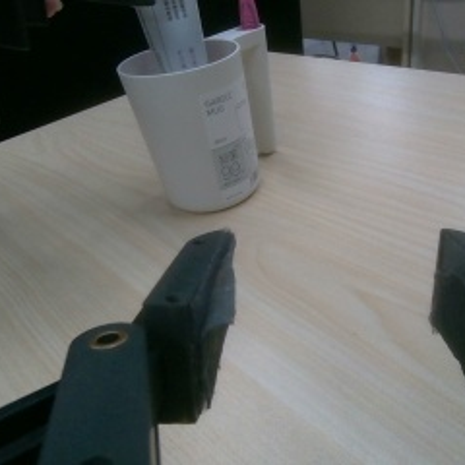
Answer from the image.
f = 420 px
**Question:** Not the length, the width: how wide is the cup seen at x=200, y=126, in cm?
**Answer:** about 6.8 cm

